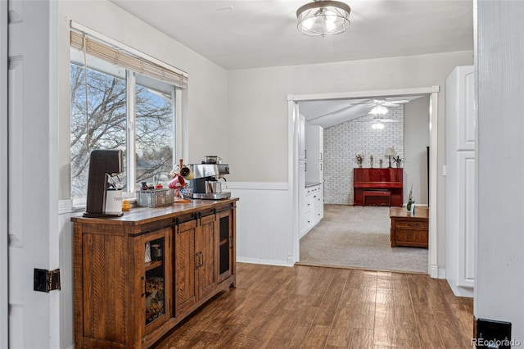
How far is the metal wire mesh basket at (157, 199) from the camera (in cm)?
303.7
